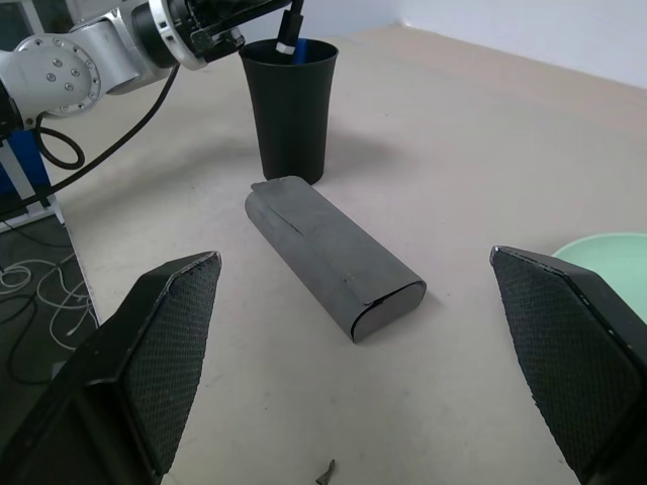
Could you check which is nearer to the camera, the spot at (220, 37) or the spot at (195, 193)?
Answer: the spot at (220, 37)
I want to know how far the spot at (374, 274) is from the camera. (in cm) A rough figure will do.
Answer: 25 cm
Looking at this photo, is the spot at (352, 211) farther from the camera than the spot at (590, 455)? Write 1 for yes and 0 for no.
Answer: 1
